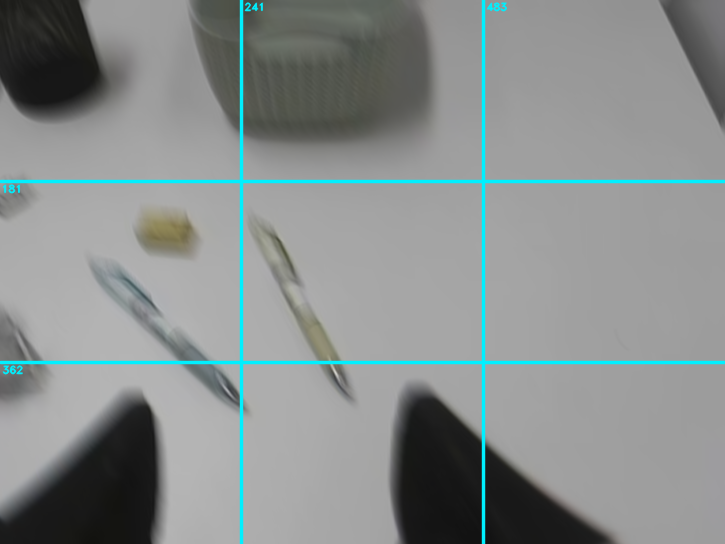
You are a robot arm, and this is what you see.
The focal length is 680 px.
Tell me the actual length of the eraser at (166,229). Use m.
Roughly 0.037 m

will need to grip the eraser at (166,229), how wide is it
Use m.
Roughly 0.022 m

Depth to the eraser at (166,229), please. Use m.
Roughly 0.445 m

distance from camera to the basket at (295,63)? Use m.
Roughly 0.450 m

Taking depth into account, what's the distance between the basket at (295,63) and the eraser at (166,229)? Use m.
Roughly 0.140 m

